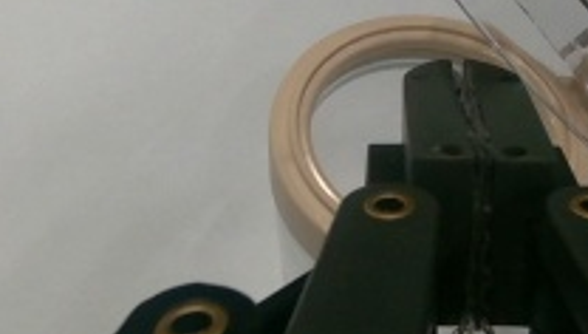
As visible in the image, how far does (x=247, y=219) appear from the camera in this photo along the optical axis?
0.794 ft

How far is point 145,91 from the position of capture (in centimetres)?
27.9

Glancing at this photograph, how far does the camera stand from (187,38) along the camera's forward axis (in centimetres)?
29.7

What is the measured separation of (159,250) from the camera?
0.236 metres

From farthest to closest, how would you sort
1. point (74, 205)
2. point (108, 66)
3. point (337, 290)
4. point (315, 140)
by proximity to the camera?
point (108, 66), point (74, 205), point (315, 140), point (337, 290)

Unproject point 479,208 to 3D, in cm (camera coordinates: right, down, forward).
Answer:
(2.6, 0.6, 8.4)

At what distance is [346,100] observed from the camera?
0.563ft

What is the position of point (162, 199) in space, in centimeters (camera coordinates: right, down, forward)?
(-4.8, 1.2, 24.8)

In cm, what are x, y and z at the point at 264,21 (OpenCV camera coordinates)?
(-1.3, -7.1, 30.3)

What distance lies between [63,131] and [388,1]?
6.38 inches

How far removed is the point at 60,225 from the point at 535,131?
7.72 inches

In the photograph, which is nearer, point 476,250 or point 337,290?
point 337,290

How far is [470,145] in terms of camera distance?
8.7 centimetres

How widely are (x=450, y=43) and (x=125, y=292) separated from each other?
0.140m

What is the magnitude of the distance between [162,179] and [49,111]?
0.196 feet

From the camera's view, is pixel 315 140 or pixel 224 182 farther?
pixel 224 182

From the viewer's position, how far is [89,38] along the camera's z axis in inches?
11.72

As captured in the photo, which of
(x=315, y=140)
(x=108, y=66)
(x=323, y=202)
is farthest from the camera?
(x=108, y=66)

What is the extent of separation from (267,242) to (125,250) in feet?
0.162

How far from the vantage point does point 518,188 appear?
83 mm

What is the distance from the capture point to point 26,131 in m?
0.269
